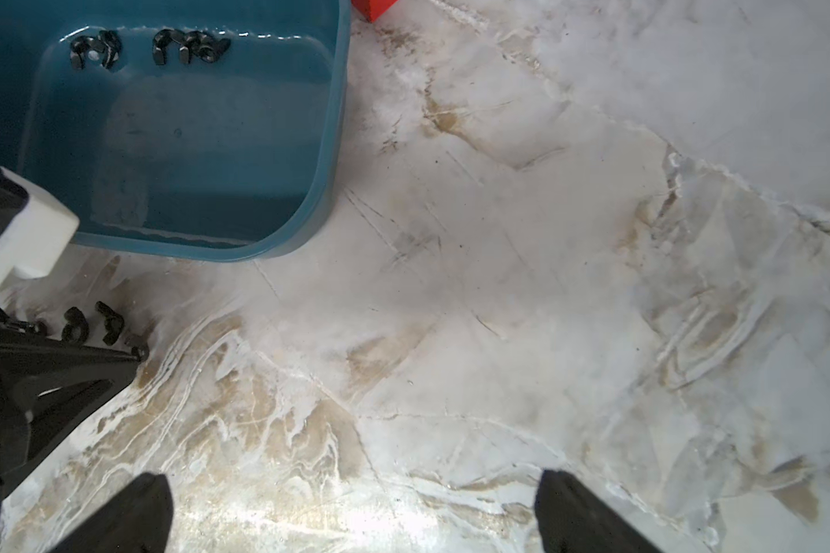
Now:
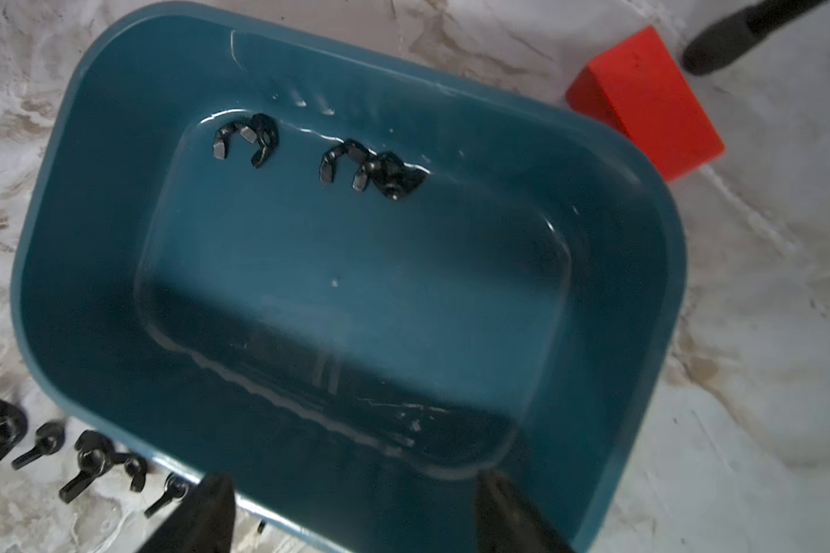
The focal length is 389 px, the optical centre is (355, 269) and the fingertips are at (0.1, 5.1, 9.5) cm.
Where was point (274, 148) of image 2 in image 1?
[119, 51]
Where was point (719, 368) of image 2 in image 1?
[457, 116]
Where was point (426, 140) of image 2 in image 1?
[216, 4]
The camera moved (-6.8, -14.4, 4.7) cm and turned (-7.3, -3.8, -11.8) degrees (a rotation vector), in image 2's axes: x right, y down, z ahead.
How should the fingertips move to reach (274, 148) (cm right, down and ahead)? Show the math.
Same point in image 1: (119, 51)
Lens distortion: small
Without the rotation = (119, 51) rotated by (7.3, 3.8, 11.8) degrees = (190, -55)
Shift in y = -55 - 148 = -203 px
Pixels from centre = -55 - 269 = -324 px
Depth = (focal length * move down - pixels from centre * move ahead) / shift = (389 * (-14.4) - (-324) * 4.7) / (-203) = (-5601.6 - (-1522.8)) / (-203) = -4078.8 / (-203) = 20.1 cm
Right of the camera: about -4.2 cm
Down from the camera: about -5.8 cm
From the fingertips = (right, down, depth) - fingertips = (-4.2, -5.8, 20.1) - (0.1, 5.1, 9.5) = (-4.3, -10.9, 10.6) cm
Between the fingers? no
